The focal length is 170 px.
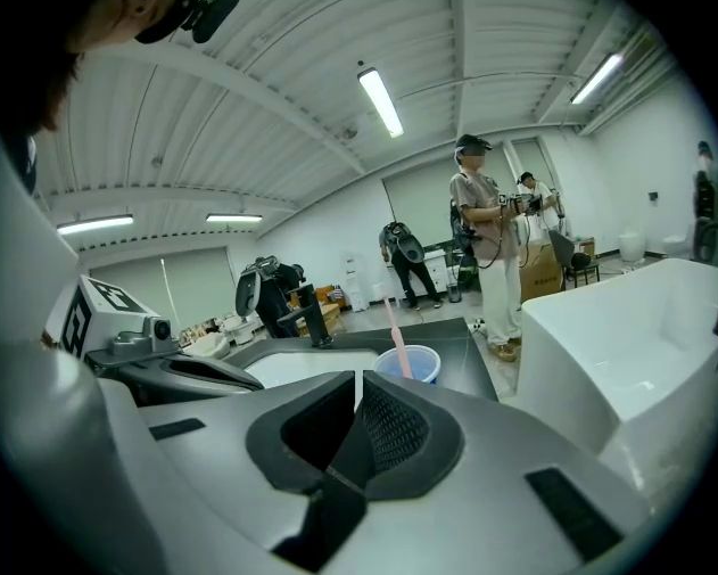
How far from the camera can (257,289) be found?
141.5 cm

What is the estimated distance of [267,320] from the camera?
1611 mm

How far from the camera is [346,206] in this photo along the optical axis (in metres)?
3.55

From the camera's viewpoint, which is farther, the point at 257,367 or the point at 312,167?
the point at 312,167

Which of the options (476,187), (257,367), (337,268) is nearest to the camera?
(257,367)

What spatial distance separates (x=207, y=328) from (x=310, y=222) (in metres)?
3.61

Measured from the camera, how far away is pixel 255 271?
1.44 m

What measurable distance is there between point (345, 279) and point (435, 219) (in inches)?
88.54

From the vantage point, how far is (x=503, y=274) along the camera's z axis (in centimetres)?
100.3

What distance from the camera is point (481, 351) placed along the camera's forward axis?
1.22 m

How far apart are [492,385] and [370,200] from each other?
12.273 feet

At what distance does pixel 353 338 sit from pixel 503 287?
1.18 meters

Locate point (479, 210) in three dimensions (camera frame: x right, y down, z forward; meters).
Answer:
(0.783, -0.502, 0.933)

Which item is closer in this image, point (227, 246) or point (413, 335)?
point (413, 335)

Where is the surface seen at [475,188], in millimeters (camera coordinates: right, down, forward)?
(786, -670, 946)

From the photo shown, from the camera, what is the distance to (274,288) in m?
1.61

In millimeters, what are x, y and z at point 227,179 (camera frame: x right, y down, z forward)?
(-2072, -1708, 2049)

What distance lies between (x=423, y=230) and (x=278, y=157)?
2908mm

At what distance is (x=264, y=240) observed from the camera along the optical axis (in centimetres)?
450.1

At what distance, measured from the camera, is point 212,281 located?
3.54 meters

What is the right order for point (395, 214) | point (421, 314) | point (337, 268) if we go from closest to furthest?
point (421, 314) < point (395, 214) < point (337, 268)

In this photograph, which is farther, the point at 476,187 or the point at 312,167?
the point at 312,167

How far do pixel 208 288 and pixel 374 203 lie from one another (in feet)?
14.46
